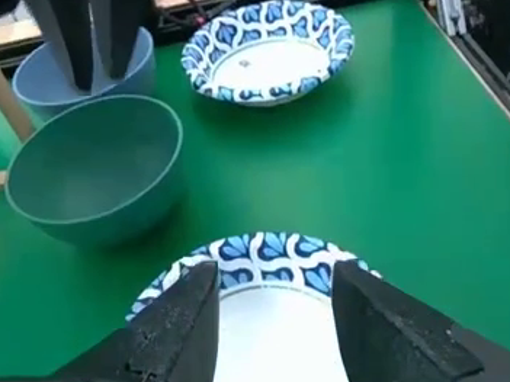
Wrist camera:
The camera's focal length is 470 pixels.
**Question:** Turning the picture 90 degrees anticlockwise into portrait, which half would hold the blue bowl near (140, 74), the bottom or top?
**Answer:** Bottom

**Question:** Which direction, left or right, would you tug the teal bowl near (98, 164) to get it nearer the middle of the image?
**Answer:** Right

